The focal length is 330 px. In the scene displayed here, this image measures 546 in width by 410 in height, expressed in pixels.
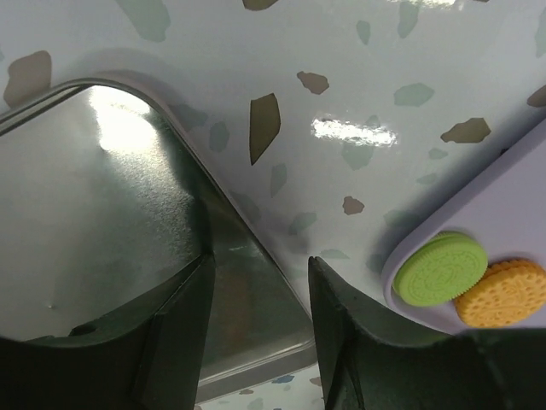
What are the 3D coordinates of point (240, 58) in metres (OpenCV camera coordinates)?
(-0.012, -0.046, 0.103)

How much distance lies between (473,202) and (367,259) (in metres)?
0.053

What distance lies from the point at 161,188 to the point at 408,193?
101mm

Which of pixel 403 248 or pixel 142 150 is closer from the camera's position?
pixel 142 150

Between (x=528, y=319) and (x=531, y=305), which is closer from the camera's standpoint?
(x=531, y=305)

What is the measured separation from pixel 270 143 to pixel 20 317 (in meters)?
0.156

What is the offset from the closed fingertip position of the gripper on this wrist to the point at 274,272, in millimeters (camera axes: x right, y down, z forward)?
(6, 7, 13)

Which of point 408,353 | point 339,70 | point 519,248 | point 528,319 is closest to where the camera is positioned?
point 408,353

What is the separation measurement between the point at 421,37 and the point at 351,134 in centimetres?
3.7

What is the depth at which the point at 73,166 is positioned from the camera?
0.392ft

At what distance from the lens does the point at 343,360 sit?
0.076m

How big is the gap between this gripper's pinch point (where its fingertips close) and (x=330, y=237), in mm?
34

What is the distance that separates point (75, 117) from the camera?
0.109 metres

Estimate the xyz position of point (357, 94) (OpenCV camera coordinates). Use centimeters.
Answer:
(2.7, -3.9, 11.3)

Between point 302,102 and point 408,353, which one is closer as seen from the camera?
point 408,353

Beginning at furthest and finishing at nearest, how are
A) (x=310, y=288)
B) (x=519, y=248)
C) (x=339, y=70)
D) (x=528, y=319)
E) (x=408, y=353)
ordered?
(x=528, y=319) → (x=519, y=248) → (x=310, y=288) → (x=339, y=70) → (x=408, y=353)

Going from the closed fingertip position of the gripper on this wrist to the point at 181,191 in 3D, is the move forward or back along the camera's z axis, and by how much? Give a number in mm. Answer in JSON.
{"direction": "back", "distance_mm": 18}

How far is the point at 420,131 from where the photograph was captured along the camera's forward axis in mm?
124

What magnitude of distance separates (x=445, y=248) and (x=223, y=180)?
102mm

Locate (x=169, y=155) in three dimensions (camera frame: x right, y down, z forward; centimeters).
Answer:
(-4.0, -1.9, 12.0)

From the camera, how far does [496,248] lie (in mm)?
164

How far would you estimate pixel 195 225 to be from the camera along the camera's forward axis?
14.1 centimetres

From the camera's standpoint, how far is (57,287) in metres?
0.155

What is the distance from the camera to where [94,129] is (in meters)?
0.112

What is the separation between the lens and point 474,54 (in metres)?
0.109

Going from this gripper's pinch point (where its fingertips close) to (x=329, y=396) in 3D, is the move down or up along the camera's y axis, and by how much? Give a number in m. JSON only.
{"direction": "down", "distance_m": 0.029}
